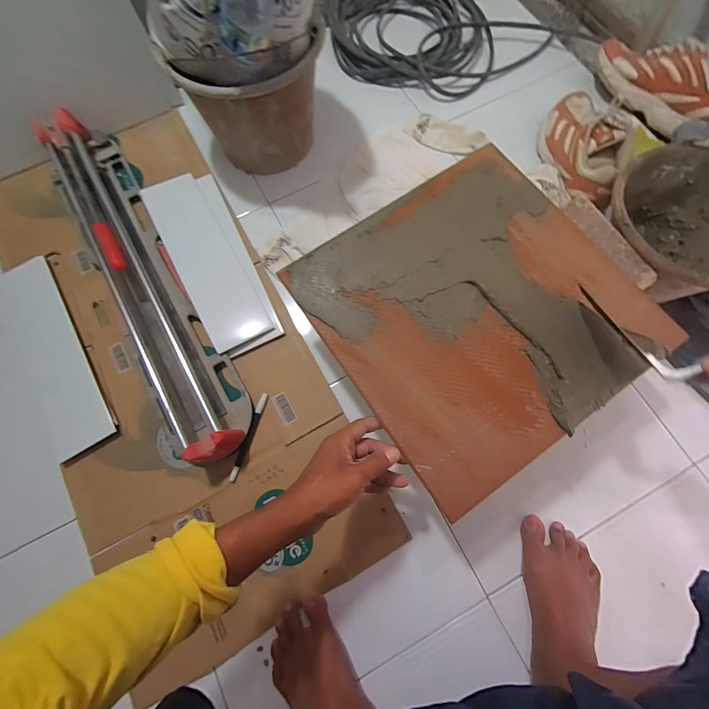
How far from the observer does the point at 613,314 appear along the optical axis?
0.437m

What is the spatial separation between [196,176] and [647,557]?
1.043 meters

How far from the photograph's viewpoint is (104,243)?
55.2 centimetres

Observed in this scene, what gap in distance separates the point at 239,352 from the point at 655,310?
629mm

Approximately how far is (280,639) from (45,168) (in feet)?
3.354

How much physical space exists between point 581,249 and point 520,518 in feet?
1.363

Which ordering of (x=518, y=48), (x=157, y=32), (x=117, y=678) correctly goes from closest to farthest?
(x=117, y=678) → (x=157, y=32) → (x=518, y=48)

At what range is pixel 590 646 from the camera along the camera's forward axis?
1.384 ft

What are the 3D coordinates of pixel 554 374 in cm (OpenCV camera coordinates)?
(25.7, 2.5, 41.6)

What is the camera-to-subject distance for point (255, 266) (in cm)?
63.3

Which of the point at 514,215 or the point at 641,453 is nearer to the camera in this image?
the point at 514,215

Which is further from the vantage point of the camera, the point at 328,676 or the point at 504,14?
the point at 504,14

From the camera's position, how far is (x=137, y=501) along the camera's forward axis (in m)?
0.613

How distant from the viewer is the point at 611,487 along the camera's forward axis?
20.68 inches

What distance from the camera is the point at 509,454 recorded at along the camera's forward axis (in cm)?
40.2

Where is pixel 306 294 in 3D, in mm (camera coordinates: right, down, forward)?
(-67, -84, 457)

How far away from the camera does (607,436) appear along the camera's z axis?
0.542 metres

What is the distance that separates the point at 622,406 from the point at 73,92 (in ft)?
4.168

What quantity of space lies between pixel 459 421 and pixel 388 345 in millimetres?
133

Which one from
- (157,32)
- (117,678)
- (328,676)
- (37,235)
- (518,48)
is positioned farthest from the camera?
(518,48)

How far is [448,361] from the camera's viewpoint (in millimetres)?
426

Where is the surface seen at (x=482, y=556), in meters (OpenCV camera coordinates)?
(0.199, 0.315, 0.505)
